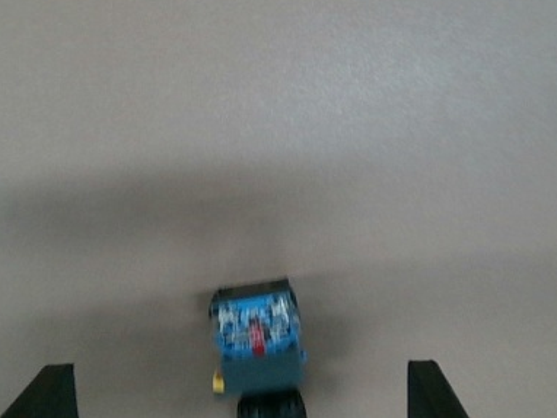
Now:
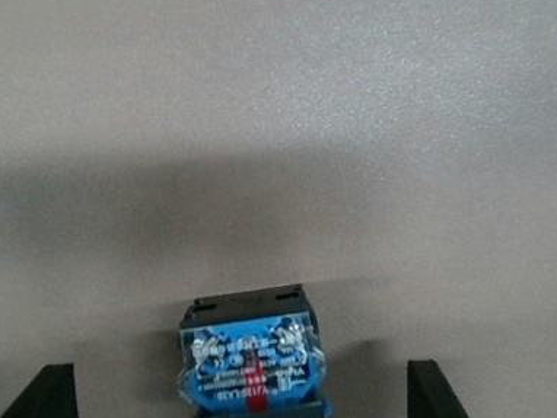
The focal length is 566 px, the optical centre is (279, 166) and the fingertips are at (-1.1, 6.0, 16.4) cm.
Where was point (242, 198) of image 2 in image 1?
[242, 203]
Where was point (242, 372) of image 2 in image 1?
[249, 332]
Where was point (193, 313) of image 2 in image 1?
[218, 294]
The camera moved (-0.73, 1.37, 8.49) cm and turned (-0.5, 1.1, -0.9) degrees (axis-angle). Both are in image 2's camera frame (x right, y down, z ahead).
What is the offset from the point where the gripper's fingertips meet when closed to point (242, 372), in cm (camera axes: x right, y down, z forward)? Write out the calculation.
Match in image 1: (249, 332)
Lens distortion: small
Without the rotation = (249, 332) rotated by (0.5, -1.1, 0.9) degrees = (236, 326)
Disparity in y = 326 - 372 = -46 px
Pixels from centre = 326 - 166 = 160 px
Depth = (focal length · move down - pixels from centre · move ahead) / disparity = (566 · 1.37 - 160 · 8.49) / (-46) = (775.42 - 1358.4) / (-46) = -582.98 / (-46) = 12.7 cm
Right of the camera = (x - centre x) · depth / focal length = (242 - 279) · 12.7 / 566 = -0.8 cm
Down from the camera = (y - centre y) · depth / focal length = (372 - 166) · 12.7 / 566 = 4.6 cm
Offset = (right, down, depth) - fingertips = (-0.8, 4.6, 12.7) - (-1.1, 6.0, 16.4) = (0.3, -1.4, -3.7) cm
Between the fingers? maybe
